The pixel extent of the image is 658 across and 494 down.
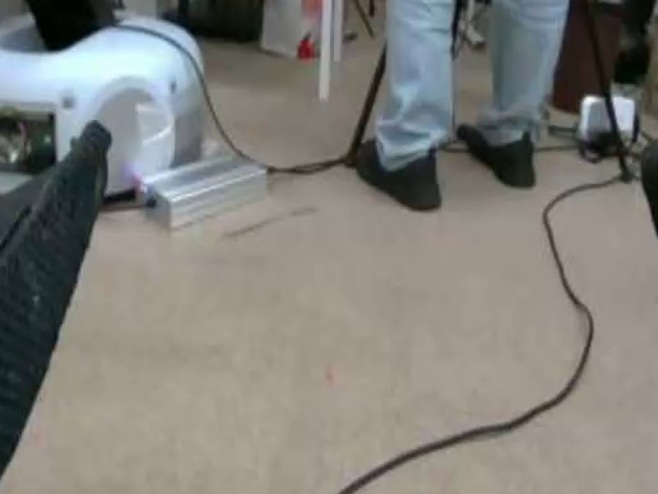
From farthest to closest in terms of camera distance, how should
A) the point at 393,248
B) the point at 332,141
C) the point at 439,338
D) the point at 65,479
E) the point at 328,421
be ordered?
the point at 332,141, the point at 393,248, the point at 439,338, the point at 328,421, the point at 65,479

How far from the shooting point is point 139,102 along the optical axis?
1.130 meters

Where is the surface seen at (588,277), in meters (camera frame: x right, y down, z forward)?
(0.437, 0.038, 1.050)

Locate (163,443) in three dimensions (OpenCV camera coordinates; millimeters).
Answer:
(-185, 165, 718)

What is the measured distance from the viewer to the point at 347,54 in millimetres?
2211

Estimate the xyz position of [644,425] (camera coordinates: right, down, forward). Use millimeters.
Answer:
(389, 164, 778)

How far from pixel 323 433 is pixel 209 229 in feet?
1.556

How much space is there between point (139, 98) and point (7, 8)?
1.301m

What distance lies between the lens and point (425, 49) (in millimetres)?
1170

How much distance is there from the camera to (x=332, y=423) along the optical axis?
2.479 feet

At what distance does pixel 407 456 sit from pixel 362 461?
52mm

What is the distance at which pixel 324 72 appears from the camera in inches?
69.14

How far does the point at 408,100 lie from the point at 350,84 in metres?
0.746

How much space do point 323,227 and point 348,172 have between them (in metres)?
0.243

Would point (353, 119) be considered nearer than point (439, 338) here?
No

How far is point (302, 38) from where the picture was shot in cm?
210.0

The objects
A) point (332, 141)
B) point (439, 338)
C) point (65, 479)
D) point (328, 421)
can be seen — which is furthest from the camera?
point (332, 141)

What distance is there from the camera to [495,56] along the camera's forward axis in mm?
1340

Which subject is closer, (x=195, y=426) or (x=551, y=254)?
(x=195, y=426)

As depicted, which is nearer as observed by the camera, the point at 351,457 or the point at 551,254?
the point at 351,457

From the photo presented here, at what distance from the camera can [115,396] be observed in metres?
0.774

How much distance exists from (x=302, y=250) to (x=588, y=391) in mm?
478

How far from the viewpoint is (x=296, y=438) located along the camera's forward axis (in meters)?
0.734
